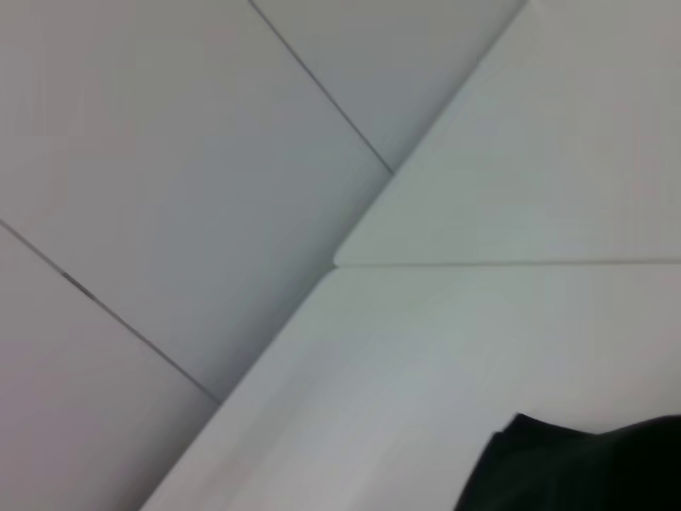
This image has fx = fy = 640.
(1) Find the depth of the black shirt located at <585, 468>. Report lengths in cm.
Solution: 34.6 cm
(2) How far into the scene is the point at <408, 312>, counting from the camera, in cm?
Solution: 61.5 cm
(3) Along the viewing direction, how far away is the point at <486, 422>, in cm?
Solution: 44.1 cm
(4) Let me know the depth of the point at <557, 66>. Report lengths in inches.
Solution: 30.9 in
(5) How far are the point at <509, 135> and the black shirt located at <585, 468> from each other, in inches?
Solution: 18.5 in
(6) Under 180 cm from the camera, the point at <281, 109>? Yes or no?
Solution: yes
